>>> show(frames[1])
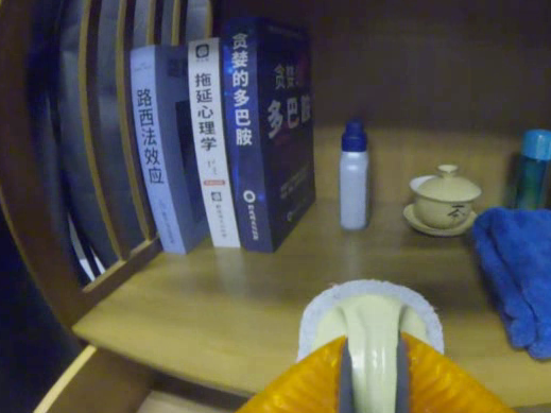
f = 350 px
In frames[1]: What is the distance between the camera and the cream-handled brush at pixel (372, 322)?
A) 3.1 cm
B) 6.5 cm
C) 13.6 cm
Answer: C
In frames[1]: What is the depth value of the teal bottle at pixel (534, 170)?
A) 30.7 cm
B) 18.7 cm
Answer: A
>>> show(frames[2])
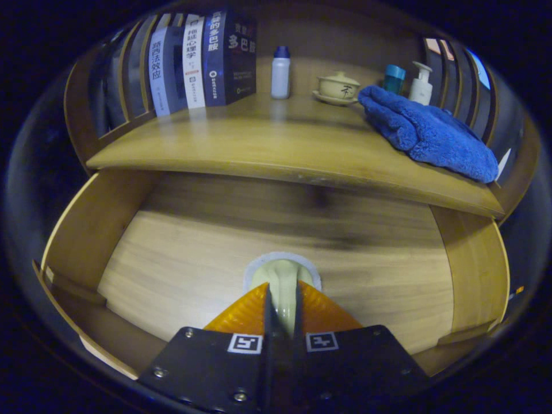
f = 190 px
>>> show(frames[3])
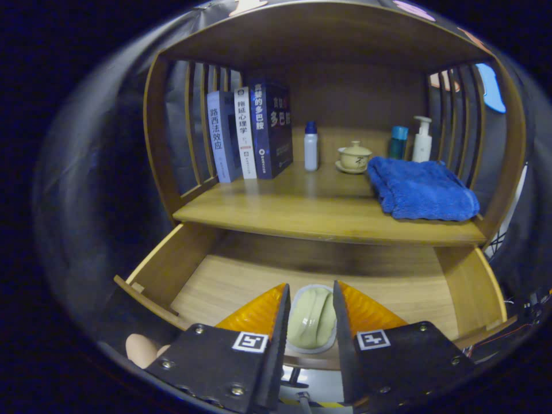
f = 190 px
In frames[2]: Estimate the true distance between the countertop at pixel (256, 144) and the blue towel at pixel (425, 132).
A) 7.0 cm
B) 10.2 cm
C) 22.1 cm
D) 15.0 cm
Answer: D
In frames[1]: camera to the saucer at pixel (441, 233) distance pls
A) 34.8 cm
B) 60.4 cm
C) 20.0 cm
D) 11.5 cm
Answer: A
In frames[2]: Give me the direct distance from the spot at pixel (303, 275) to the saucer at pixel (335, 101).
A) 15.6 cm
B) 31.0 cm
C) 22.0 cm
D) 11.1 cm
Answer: B
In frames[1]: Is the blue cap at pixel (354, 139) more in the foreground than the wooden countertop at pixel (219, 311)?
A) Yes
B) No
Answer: B
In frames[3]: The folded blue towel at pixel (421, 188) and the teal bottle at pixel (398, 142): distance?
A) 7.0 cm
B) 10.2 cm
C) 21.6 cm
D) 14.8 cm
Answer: C
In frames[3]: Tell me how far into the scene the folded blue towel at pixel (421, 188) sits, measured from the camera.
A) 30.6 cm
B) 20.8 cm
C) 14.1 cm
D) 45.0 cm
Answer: B
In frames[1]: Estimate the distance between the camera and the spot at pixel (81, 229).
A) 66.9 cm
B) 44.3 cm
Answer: A
